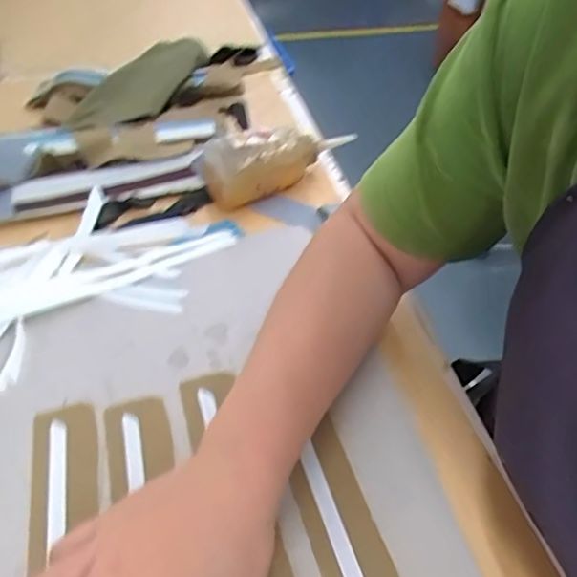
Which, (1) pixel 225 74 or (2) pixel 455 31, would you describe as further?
(2) pixel 455 31

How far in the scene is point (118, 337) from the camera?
1.384 ft

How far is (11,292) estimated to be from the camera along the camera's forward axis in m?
0.444

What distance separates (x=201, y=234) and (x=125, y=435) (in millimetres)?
213

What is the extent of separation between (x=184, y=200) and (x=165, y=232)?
5.0 centimetres

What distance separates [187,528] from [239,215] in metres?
0.329

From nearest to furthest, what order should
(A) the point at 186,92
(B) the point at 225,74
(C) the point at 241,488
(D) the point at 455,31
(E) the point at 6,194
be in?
(C) the point at 241,488 → (E) the point at 6,194 → (A) the point at 186,92 → (B) the point at 225,74 → (D) the point at 455,31

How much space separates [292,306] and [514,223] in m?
0.133

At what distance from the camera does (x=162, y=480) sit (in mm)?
290

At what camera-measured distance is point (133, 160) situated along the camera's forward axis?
0.566 meters

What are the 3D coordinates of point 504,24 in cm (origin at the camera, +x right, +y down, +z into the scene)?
(9.7, -11.8, 24.7)

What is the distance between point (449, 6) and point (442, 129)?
229.9cm

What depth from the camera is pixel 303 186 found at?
570 mm

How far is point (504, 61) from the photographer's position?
9.78 inches

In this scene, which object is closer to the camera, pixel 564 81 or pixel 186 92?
pixel 564 81

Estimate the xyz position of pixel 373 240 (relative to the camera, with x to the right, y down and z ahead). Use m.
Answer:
(0.054, -0.031, 0.350)

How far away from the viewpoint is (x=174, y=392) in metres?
0.384

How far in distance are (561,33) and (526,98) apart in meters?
0.028

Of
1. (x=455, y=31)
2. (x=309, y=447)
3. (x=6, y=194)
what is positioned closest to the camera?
(x=309, y=447)

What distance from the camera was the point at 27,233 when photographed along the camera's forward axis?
540 millimetres

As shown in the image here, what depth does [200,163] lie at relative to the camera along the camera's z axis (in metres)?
0.562

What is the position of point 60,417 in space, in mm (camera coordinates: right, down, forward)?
(-153, 87, 370)

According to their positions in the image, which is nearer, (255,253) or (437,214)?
(437,214)
